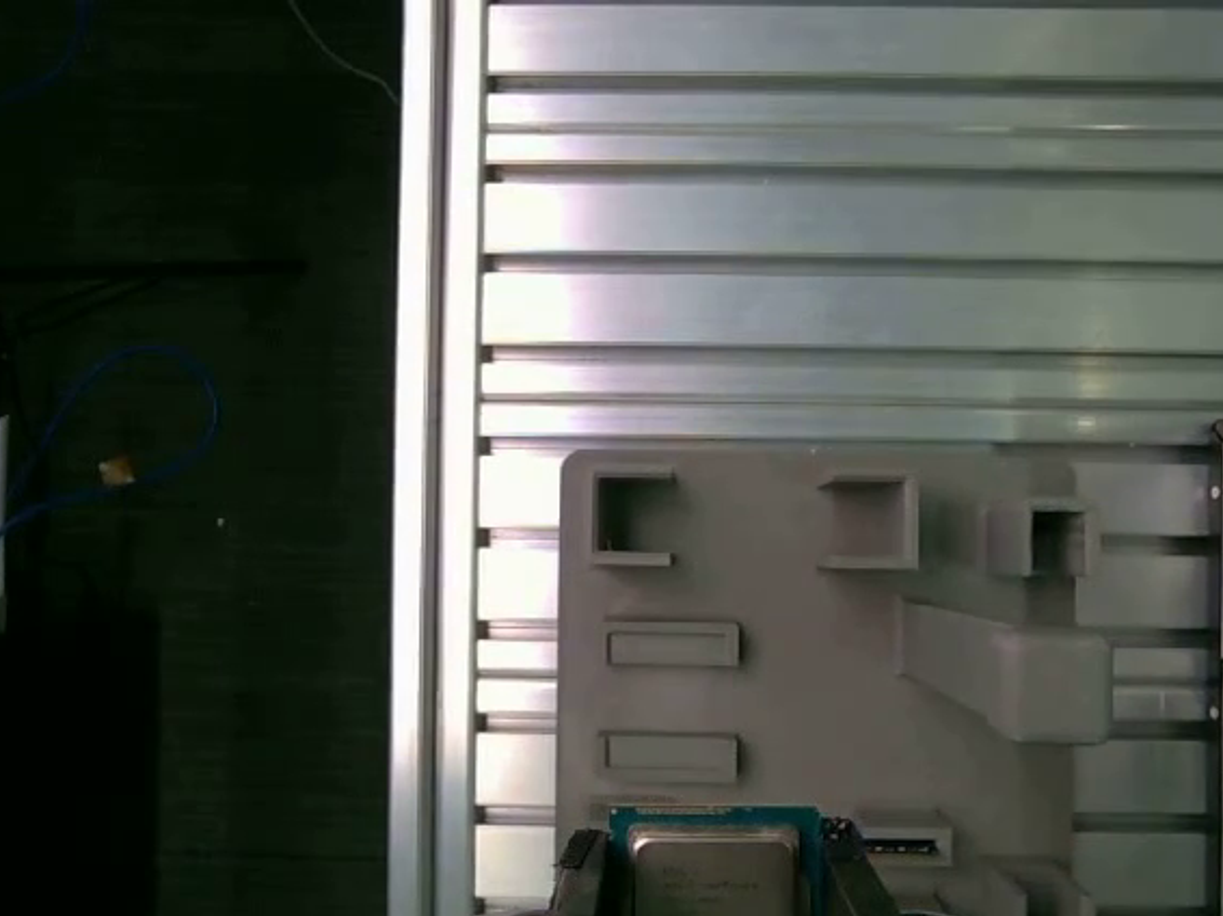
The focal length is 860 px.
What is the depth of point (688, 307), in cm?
37.0
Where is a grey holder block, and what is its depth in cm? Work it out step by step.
Pixel: (1036, 681)
Opposite edges: (996, 732), (1013, 627)
Span in the image = sqrt((1013 - 996)**2 + (732 - 627)**2) = 106 px
Actual span ~ 2.9 cm
Depth = focal length * actual span / span in the image = 860 * 2.9 / 106 = 23.5 cm
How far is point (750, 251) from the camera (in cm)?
37.0
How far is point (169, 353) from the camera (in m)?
1.229
